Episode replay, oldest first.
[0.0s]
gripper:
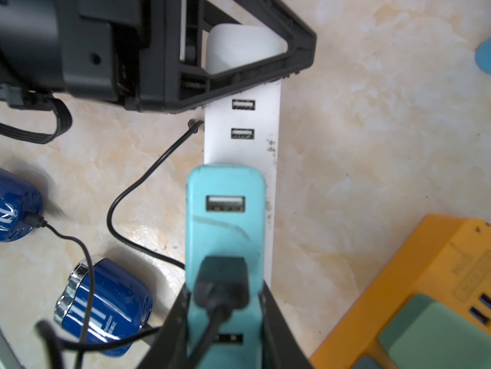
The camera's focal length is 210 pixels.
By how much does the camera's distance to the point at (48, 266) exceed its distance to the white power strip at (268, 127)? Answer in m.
0.071
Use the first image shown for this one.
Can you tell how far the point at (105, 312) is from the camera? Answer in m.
0.144
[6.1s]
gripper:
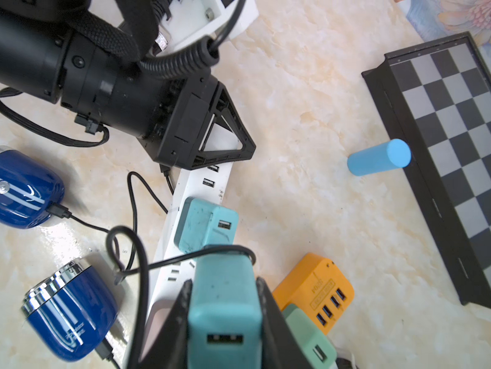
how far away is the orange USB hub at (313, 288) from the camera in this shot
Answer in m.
0.223
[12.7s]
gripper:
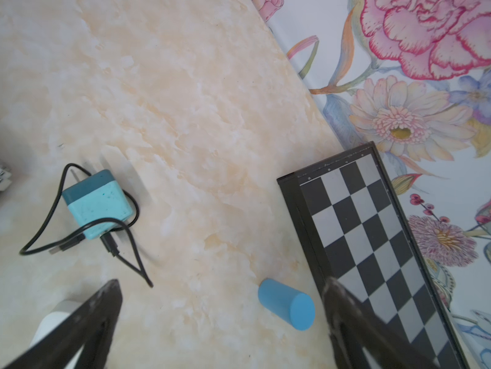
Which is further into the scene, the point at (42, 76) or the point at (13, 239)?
point at (42, 76)
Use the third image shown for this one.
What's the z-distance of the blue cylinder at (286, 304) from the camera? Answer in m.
0.207
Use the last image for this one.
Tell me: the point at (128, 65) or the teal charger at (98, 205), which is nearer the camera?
teal charger at (98, 205)
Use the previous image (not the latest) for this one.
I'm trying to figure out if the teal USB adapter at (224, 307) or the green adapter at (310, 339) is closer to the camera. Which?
teal USB adapter
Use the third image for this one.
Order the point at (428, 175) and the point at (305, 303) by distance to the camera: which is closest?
point at (305, 303)
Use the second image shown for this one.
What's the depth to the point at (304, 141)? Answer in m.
0.281
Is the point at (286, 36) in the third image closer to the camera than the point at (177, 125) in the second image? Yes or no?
No.
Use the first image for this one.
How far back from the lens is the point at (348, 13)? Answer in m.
0.193
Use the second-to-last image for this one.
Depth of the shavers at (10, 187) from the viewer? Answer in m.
0.155
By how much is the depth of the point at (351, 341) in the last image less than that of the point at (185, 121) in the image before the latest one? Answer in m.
0.048
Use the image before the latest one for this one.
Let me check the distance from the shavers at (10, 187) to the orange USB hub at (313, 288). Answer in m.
0.295
